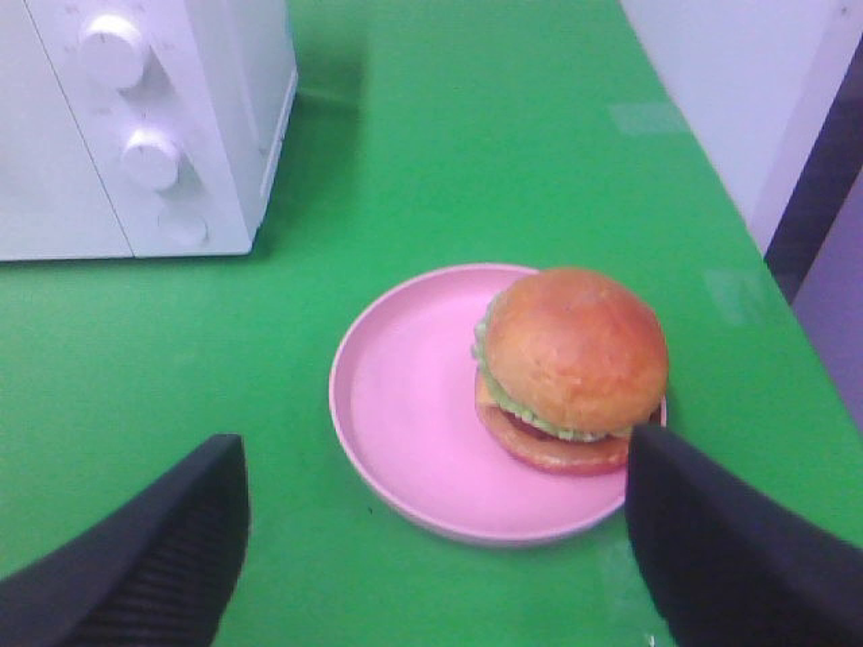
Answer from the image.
Which is nearer the gripper: the round button near (112, 46), or the pink plate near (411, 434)?
The pink plate
Along the approach direction, how far must the gripper still advance to reach the burger in cm?
Roughly 20.4 centimetres
The gripper must shift which way to line up with the burger, left or right?
Right
